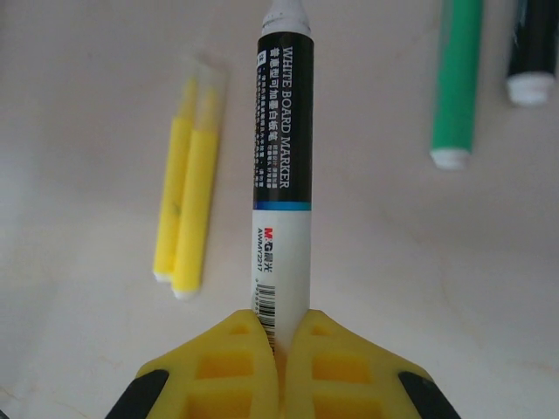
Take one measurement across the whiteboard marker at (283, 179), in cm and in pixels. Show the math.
True span ≈ 1.4 cm
Opposite edges: (254, 179), (311, 180)
Apparent span = sqrt((311 - 254)^2 + (180 - 179)^2) = 57 px
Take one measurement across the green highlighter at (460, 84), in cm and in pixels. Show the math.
True span ≈ 1.5 cm
Opposite edges: (438, 83), (476, 86)
Apparent span = sqrt((476 - 438)^2 + (86 - 83)^2) = 38 px
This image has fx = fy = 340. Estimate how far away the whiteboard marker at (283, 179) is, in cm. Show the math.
Depth = focal length * true span / apparent span = 340 * 1.4 / 57 = 8.4 cm
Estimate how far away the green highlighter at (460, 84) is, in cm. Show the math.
Depth = focal length * true span / apparent span = 340 * 1.5 / 38 = 13.4 cm
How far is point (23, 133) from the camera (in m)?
0.290
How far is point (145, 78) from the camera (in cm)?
22.8
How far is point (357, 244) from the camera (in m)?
0.167
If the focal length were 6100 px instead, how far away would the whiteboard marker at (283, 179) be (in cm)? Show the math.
Depth = focal length * true span / apparent span = 6100 * 1.4 / 57 = 149.8 cm
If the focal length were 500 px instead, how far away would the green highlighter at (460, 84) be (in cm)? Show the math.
Depth = focal length * true span / apparent span = 500 * 1.5 / 38 = 19.7 cm
